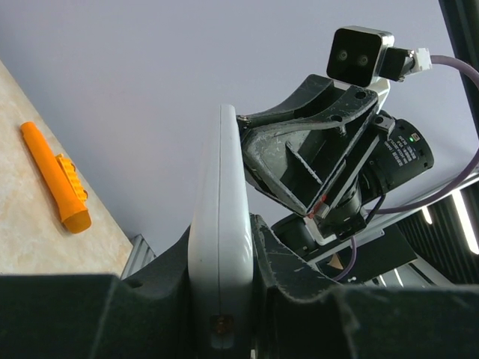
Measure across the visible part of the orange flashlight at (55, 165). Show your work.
Physical size ≈ 21.6 cm
Opposite edges: (39, 130), (84, 229)
Size in the image = √((84 − 39)² + (229 − 130)²) = 109 px
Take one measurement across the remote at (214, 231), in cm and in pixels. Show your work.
Physical size ≈ 1.7 cm
Opposite edges: (190, 231), (251, 231)
Size in the image = 251 − 190 = 61 px
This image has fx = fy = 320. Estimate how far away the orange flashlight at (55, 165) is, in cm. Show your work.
Distance from the camera = focal length × physical size ÷ size in the image = 320 × 21.6 ÷ 109 = 63.4 cm
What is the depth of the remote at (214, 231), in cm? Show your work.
Distance from the camera = focal length × physical size ÷ size in the image = 320 × 1.7 ÷ 61 = 8.9 cm
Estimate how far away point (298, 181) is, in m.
0.221
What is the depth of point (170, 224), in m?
0.885
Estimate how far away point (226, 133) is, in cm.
14.7
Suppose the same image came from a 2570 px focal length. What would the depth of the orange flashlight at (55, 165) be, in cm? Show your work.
Distance from the camera = focal length × physical size ÷ size in the image = 2570 × 21.6 ÷ 109 = 509.3 cm
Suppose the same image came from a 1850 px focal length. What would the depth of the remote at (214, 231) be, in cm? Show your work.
Distance from the camera = focal length × physical size ÷ size in the image = 1850 × 1.7 ÷ 61 = 51.6 cm
